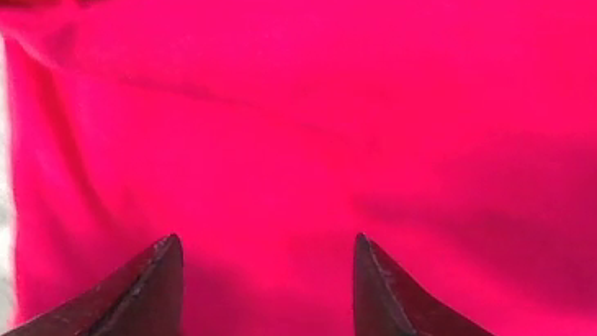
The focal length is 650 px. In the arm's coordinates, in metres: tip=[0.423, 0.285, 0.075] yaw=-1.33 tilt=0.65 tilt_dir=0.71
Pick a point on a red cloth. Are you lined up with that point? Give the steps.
Red cloth: pixel (458, 20)
Going straight down, the gripper lands at: (327, 185)
Offset right in the picture ≈ 0.035 m
Offset up in the picture ≈ 0.050 m
Picture right, in the arm's axes = (cos(yaw), sin(yaw)) = (cos(-1.33), sin(-1.33)) = (0.238, -0.971)
Picture up, in the arm's axes = (-sin(yaw), cos(yaw)) = (0.971, 0.238)
Move = offset right · picture right + offset up · picture up = 0.035 · (0.238, -0.971) + 0.050 · (0.971, 0.238) = (0.057, -0.022) m
New position = tip + move = (0.423, 0.285) + (0.057, -0.022) = (0.480, 0.263) m
Distance to move = √(0.057² + (-0.022)²) = 0.061 m
Lined up (within 0.02 m)? 0.061 ≥ 0.02, so no
